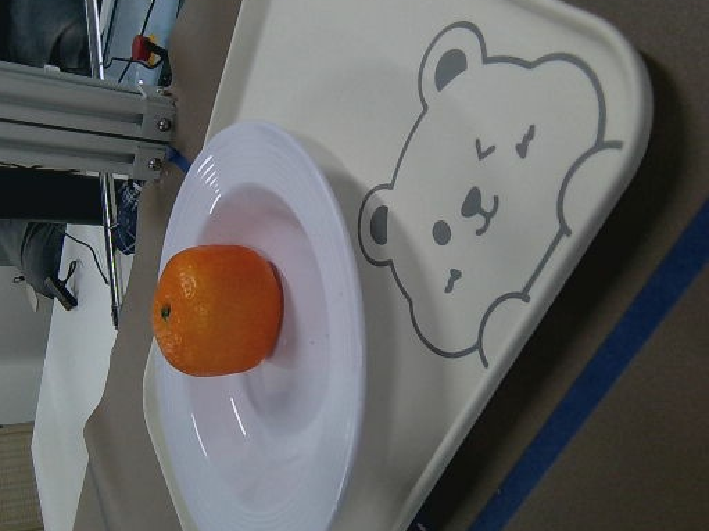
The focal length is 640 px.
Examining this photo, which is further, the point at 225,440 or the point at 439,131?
the point at 225,440

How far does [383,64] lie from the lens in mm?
283

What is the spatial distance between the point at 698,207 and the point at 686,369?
0.04 metres

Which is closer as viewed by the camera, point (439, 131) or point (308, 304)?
point (439, 131)

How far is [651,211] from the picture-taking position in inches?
7.26

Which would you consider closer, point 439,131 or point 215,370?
point 439,131

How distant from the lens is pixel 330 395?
0.28 m

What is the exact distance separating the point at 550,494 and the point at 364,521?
104 mm

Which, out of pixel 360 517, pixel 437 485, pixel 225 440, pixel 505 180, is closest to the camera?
pixel 505 180

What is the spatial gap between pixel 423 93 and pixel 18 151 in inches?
12.46

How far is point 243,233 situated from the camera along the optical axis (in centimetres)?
35.7

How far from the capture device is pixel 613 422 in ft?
0.63

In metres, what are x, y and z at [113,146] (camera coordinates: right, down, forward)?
(-0.179, -0.088, 0.472)

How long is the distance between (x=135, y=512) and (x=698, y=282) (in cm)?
51.8

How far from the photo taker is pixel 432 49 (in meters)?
0.26

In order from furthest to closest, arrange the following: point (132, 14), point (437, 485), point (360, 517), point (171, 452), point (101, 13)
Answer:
point (101, 13) → point (132, 14) → point (171, 452) → point (360, 517) → point (437, 485)

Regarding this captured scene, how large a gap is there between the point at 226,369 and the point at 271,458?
57 millimetres

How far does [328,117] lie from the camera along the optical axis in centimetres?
31.8

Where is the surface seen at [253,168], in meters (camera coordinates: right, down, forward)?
(-0.051, -0.049, 0.323)

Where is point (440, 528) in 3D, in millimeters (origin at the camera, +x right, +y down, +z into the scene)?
(33, 103, 248)

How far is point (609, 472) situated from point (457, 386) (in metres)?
0.06

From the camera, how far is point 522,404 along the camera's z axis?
218 mm

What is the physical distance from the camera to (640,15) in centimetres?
18.9
